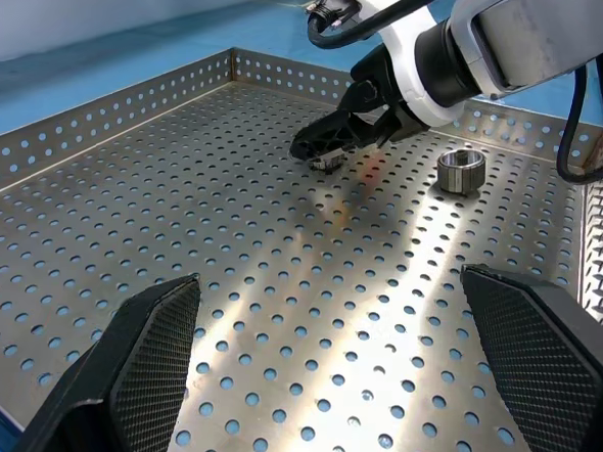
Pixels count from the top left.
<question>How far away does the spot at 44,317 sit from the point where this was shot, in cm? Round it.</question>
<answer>22</answer>
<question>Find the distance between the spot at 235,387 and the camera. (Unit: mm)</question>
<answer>192</answer>
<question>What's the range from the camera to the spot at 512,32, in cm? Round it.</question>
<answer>20</answer>
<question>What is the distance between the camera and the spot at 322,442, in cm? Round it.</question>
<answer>18</answer>
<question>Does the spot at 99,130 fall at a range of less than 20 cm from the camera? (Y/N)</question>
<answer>N</answer>
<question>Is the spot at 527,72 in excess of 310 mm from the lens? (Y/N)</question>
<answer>N</answer>
